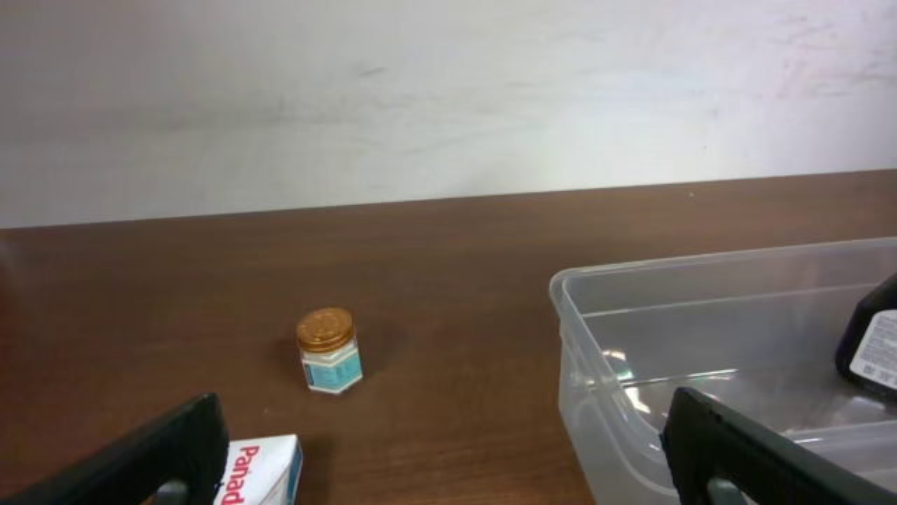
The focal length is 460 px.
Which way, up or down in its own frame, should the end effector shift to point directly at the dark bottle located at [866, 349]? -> Move down.
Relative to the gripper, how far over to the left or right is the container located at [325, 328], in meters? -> I'd say 0.084 meters to the left.
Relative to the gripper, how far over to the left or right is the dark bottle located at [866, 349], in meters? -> I'd say 0.275 meters to the right.
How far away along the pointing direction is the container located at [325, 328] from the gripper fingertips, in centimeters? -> Around 18.5 centimeters forward.
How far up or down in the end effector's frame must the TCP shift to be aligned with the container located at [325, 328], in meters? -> The gripper should go 0.111 meters down.
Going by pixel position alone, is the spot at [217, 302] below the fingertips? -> No.
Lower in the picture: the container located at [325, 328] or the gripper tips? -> In the picture, the gripper tips appear lower than the container located at [325, 328].
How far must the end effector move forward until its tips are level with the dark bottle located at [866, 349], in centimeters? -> Estimated 16.8 centimeters.
